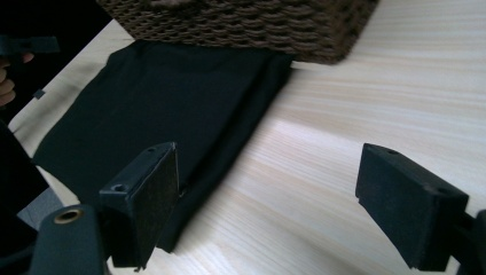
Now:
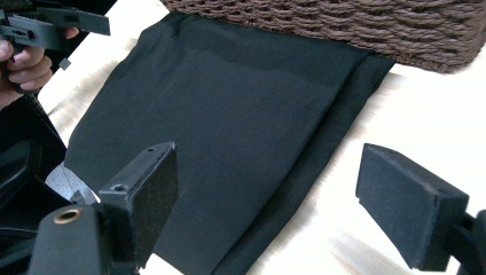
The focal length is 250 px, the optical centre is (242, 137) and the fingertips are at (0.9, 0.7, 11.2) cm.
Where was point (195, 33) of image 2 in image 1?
[155, 54]
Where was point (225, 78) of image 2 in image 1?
[176, 83]
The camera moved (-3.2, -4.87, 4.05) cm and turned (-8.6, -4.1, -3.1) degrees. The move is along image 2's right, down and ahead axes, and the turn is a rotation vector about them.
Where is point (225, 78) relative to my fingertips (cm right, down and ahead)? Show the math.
Match in image 1: (176, 83)
Lens distortion: small
Without the rotation = (176, 83) rotated by (8.6, 4.1, 3.1) degrees = (196, 40)
Shift in y = 40 - 78 = -38 px
Pixels from centre = 40 - 137 = -97 px
Depth = (focal length × move down - pixels from centre × move ahead) / shift = (250 × (-4.87) - (-97) × 4.05) / (-38) = (-1217.5 - (-392.85)) / (-38) = -824.65 / (-38) = 21.7 cm
Right of the camera = (x - centre x) × depth / focal length = (225 - 242) × 21.7 / 250 = -1.5 cm
Down from the camera = (y - centre y) × depth / focal length = (78 - 137) × 21.7 / 250 = -5.1 cm
Offset = (right, down, depth) - fingertips = (-1.5, -5.1, 21.7) - (0.9, 0.7, 11.2) = (-2.4, -5.8, 10.5) cm
Between the fingers? no
